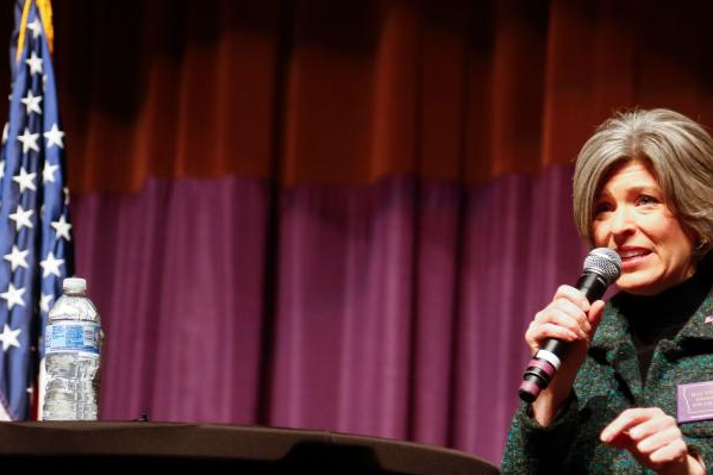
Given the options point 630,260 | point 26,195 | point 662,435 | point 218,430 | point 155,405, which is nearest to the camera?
point 218,430

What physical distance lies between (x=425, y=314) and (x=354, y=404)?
0.33 meters

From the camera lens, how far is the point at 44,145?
6.81 meters

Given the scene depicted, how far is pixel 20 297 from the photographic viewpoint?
648cm

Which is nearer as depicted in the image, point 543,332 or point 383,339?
point 543,332

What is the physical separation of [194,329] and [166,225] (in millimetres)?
481

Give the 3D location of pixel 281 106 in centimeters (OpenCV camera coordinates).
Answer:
(-22, -38, 814)

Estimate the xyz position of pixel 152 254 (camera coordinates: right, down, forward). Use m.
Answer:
(-0.60, 0.05, 8.15)

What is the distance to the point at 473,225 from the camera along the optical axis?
754cm

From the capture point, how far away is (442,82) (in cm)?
768

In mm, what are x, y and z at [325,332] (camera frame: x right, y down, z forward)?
(-86, 266, 7732)

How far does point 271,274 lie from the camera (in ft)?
26.2

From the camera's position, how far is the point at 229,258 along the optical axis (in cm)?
785

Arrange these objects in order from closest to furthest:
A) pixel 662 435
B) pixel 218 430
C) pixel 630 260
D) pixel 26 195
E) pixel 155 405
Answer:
pixel 218 430, pixel 662 435, pixel 630 260, pixel 26 195, pixel 155 405

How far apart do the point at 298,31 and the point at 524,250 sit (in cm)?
112

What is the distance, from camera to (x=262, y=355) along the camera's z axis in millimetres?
7847

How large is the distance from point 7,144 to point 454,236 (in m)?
1.33

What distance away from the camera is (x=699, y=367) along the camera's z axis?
402 centimetres

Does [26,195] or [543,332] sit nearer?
[543,332]

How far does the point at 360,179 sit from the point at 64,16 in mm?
1296

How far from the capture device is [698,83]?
7116 millimetres

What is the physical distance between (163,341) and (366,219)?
0.70 metres

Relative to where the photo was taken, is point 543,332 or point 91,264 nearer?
point 543,332
